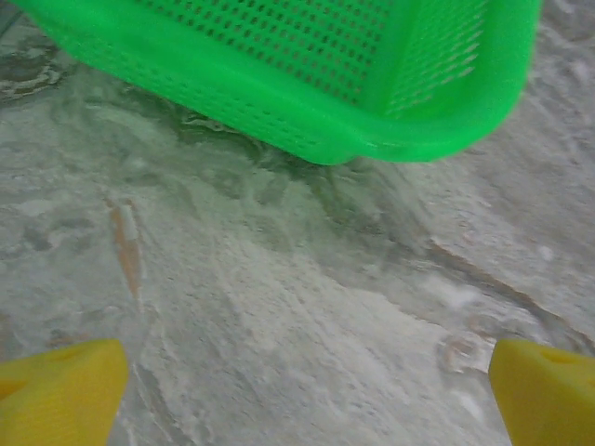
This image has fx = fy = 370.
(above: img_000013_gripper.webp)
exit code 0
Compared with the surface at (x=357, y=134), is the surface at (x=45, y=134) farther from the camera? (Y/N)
Y
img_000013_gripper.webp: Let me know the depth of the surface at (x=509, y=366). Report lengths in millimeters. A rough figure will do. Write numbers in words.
eighty-six millimetres
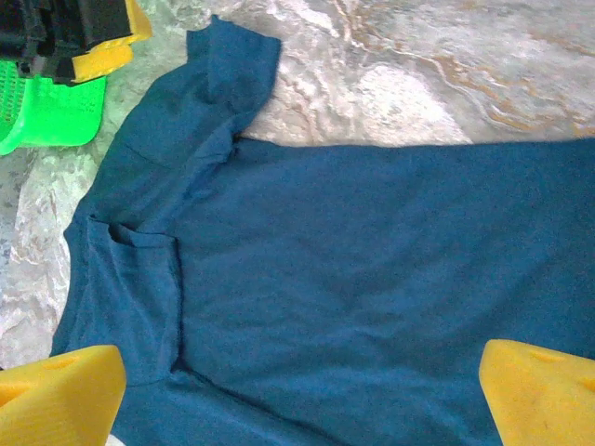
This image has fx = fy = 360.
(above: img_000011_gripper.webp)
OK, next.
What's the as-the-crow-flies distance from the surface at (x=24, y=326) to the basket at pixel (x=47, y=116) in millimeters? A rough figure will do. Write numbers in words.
three hundred twenty-three millimetres
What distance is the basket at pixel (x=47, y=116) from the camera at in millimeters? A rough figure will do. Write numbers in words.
three hundred ninety-five millimetres
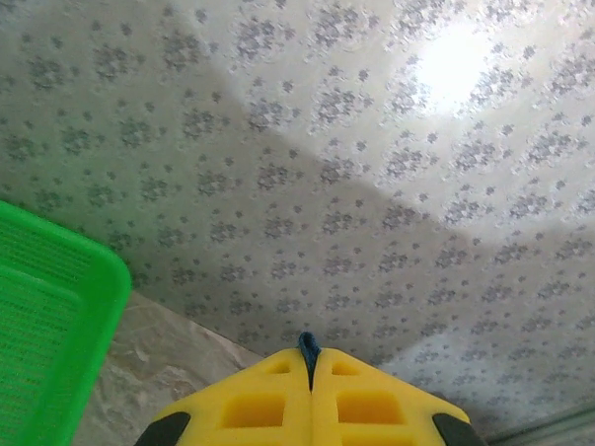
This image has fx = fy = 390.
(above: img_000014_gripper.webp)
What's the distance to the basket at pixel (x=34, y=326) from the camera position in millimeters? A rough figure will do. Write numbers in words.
five hundred fifty-five millimetres
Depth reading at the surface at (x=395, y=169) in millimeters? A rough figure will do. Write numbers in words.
five hundred one millimetres
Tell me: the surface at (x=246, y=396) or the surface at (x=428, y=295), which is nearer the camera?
the surface at (x=246, y=396)
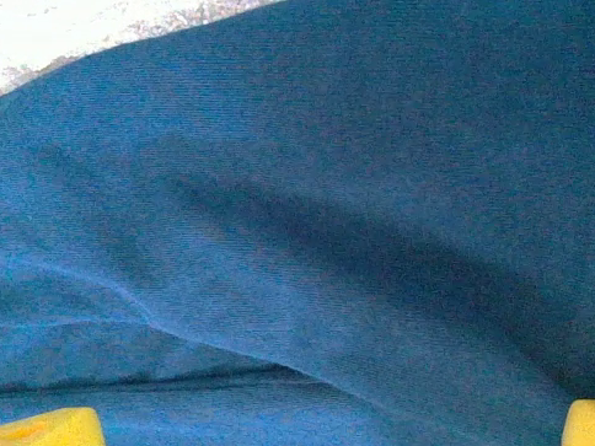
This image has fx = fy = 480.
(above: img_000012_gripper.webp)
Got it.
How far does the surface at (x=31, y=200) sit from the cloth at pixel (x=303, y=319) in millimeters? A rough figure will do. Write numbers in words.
ninety-nine millimetres
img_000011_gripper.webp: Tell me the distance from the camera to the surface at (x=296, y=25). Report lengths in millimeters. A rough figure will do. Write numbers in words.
three hundred thirteen millimetres
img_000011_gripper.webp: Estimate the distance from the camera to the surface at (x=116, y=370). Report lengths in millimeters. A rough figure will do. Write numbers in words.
ninety-two millimetres
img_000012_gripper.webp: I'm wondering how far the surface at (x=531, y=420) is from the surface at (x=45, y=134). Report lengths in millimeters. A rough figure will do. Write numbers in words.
one hundred sixty-four millimetres
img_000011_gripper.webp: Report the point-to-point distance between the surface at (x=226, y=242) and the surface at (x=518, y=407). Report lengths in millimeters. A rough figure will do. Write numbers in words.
two hundred seventy-two millimetres
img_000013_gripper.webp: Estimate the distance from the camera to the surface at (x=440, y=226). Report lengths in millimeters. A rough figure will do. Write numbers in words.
two hundred thirty-two millimetres
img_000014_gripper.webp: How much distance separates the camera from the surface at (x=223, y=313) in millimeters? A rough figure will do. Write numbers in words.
seven hundred thirteen millimetres
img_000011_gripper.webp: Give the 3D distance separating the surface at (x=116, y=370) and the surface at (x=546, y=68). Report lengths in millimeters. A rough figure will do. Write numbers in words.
two hundred sixty-three millimetres
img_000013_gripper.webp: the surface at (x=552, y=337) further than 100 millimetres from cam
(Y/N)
Y
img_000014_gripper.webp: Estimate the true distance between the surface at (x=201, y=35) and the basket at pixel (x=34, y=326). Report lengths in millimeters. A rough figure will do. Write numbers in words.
four hundred sixty-seven millimetres
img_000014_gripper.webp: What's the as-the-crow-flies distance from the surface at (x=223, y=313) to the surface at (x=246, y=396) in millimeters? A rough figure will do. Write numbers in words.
six hundred sixty-eight millimetres
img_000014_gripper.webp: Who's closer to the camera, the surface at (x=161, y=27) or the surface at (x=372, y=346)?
the surface at (x=161, y=27)
